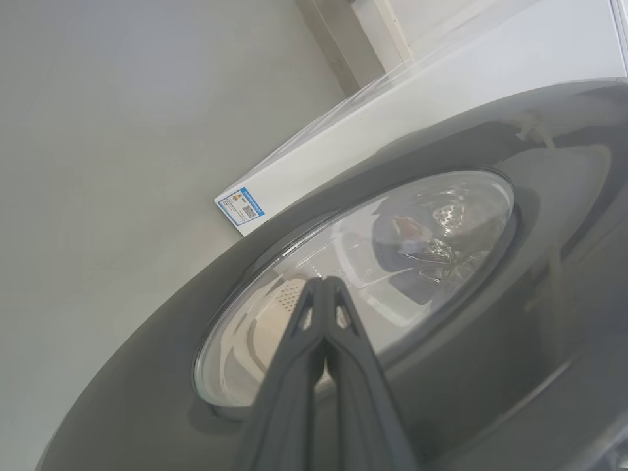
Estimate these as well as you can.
distance camera the spot at pixel <78, 220>
[cm] Reply in plain English. -> 54.2 centimetres from the camera.
Of the two, the spot at pixel <372, 116> and the spot at pixel <161, 150>, which is closest to the camera? Reply in plain English. -> The spot at pixel <372, 116>, by the look of it.
What depth does the camera see the spot at pixel <174, 222> at in cm? Reply in plain English. -> Close to 65.0 centimetres.
What is the depth value of the spot at pixel <173, 275> in cm? Reply in plain English. -> Close to 62.3 centimetres.
When you look at this photo, can you tell me which of the two, the spot at pixel <125, 23> or the spot at pixel <56, 48>, is positioned farther away from the camera that took it? Reply in plain English. -> I think the spot at pixel <125, 23>.
distance the spot at pixel <174, 222> and the spot at pixel <78, 220>
[cm] Reply in plain English. -> 15.6 centimetres
